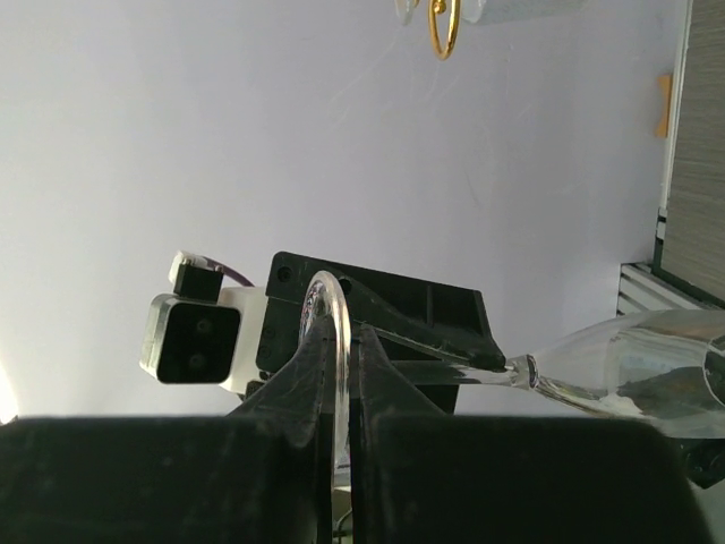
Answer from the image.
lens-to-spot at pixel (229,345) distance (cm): 25.2
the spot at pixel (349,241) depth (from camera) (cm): 66.8
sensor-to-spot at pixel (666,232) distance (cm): 60.9
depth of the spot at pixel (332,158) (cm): 62.9
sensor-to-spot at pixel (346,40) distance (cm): 58.5
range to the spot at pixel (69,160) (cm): 60.0
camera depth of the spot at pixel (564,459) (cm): 3.2
